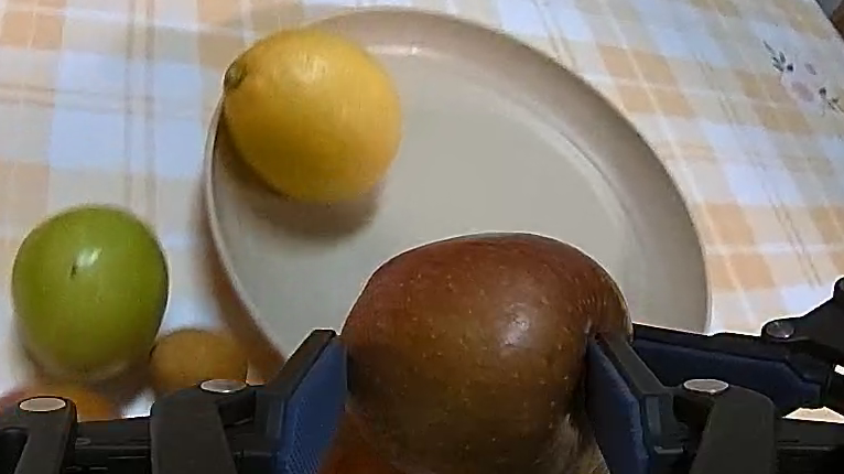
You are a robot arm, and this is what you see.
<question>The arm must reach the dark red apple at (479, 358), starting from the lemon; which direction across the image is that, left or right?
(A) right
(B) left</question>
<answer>(A) right</answer>
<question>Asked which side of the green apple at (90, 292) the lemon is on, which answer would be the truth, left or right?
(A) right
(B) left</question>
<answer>(A) right</answer>
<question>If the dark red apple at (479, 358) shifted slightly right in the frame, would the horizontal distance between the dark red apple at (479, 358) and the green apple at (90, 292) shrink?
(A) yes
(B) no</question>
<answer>(B) no</answer>
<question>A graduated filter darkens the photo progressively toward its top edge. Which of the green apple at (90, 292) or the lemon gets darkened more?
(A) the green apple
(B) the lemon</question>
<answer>(B) the lemon</answer>
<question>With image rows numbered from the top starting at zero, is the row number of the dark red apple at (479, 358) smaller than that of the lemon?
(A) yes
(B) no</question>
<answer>(B) no</answer>
